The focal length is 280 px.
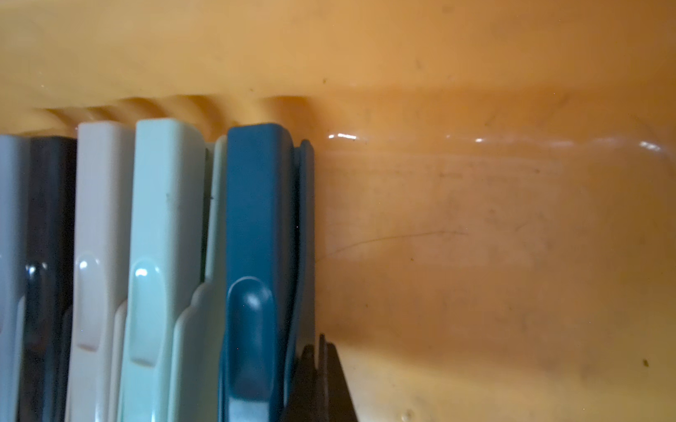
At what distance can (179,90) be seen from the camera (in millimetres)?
100

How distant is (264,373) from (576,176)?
0.120 meters

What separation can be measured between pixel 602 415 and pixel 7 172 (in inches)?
9.60

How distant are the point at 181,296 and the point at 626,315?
0.155 m

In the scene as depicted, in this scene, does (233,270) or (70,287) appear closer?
(233,270)

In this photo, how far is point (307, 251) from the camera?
0.096m

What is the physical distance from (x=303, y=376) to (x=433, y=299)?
0.058 m

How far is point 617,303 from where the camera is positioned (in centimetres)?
10.0

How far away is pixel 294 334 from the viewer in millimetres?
86

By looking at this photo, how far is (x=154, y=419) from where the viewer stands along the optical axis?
0.098 meters

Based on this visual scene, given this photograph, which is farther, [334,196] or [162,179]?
[334,196]

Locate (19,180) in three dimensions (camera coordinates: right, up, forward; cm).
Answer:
(-13.3, 1.2, 11.0)

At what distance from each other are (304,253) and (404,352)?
0.190 feet

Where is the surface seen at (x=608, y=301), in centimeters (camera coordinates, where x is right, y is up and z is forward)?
(9.3, -2.9, 10.0)

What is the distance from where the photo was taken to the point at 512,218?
10.6 centimetres

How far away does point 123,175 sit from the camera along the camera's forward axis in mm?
102

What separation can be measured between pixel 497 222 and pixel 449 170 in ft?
0.081

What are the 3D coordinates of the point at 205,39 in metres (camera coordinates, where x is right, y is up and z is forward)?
(-0.036, 0.044, 0.073)

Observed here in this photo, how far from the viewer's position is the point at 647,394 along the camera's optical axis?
0.099m

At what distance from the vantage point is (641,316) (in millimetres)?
99
